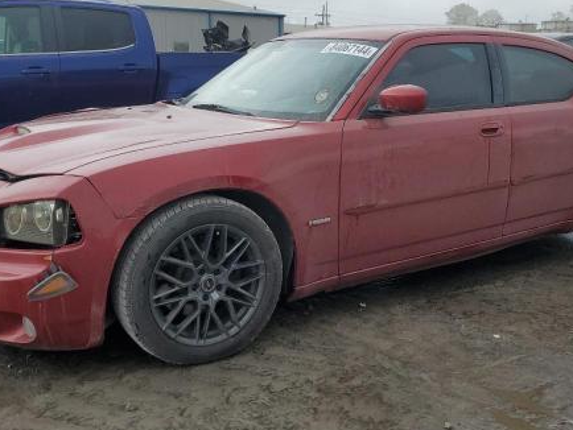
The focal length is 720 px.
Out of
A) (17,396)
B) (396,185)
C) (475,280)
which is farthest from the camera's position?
(475,280)

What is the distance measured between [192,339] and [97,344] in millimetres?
386

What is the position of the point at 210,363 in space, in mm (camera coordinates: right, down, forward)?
(-324, 634, 3125)

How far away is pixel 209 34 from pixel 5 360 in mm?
9404

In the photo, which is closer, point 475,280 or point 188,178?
point 188,178

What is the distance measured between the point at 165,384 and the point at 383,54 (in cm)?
195

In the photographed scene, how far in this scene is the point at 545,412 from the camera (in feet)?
8.96

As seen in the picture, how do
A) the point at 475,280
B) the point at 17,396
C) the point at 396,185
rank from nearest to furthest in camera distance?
the point at 17,396, the point at 396,185, the point at 475,280

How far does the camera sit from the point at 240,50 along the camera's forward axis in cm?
888

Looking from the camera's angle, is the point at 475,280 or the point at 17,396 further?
the point at 475,280

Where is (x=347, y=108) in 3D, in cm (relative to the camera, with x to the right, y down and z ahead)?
(30, -52, 348)

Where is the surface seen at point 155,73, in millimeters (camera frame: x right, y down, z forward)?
(-1332, -1441, 7302)

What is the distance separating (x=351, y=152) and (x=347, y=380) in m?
1.06

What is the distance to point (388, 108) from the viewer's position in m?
3.42

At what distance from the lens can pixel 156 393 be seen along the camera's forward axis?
2862 millimetres

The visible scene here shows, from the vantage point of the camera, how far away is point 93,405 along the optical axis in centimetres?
278

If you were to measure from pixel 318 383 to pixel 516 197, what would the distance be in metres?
1.83

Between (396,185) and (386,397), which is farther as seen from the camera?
(396,185)

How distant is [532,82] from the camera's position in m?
4.27

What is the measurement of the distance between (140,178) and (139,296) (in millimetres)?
468

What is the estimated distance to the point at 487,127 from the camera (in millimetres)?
3900

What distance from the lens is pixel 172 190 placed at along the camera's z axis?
2.94 meters

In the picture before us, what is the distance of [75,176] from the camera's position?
2819 mm
